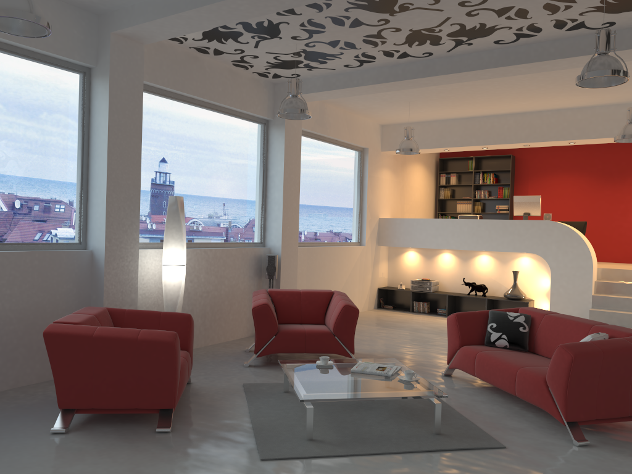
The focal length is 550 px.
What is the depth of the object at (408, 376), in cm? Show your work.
Edges: (398, 376), (419, 378)
Real span: about 17.5 cm
Span in pixels = sqrt((419 - 398)^2 + (378 - 376)^2) = 21 px
Distance = focal length * real span / span in pixels = 550 * 17.5 / 21 = 458.3 cm
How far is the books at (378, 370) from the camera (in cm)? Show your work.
Edges: (353, 366), (397, 371)
Real span: about 37.2 cm
Span in pixels = sqrt((397 - 353)^2 + (371 - 366)^2) = 44 px
Distance = focal length * real span / span in pixels = 550 * 37.2 / 44 = 465.0 cm
